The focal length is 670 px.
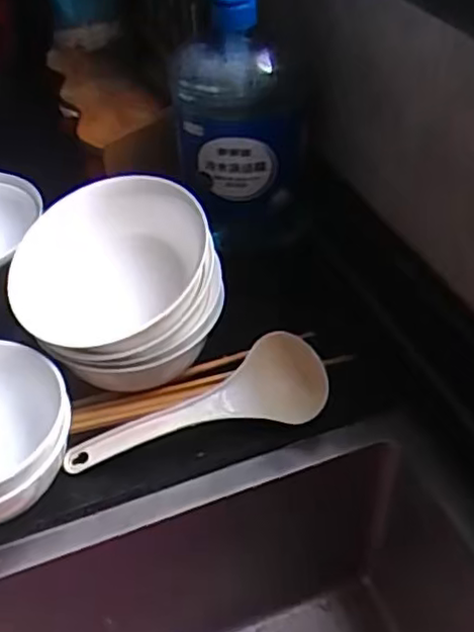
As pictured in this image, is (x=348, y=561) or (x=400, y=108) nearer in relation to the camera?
(x=400, y=108)

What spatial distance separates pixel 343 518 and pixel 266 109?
0.375 m

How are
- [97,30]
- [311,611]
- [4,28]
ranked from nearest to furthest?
[311,611] < [97,30] < [4,28]

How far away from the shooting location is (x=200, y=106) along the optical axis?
57.9 centimetres

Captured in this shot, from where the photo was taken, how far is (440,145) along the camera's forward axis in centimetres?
57.3

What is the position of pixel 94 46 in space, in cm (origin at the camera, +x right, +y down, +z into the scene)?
(-17.5, -33.2, 81.2)

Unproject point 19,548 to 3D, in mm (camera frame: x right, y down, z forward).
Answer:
(-148, 159, 452)

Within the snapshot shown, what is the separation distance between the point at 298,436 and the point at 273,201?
0.229 meters

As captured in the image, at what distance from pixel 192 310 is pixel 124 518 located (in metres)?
0.153

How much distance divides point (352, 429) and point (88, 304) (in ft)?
0.787

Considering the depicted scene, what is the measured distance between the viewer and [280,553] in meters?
0.647

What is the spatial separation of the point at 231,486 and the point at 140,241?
8.18 inches

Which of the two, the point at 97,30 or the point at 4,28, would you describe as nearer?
the point at 97,30

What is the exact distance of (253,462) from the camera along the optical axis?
494 mm

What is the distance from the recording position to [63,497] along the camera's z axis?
472 millimetres

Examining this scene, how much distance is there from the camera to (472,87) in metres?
0.525

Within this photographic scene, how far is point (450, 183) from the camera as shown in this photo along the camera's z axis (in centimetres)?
60.5

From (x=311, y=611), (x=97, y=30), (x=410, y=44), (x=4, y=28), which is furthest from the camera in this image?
(x=4, y=28)

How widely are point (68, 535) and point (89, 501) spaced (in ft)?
0.088

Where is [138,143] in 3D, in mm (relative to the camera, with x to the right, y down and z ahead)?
(-98, -173, 666)

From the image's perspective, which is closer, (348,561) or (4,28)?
(348,561)

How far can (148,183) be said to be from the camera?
1.712 feet

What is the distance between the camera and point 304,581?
64.8cm
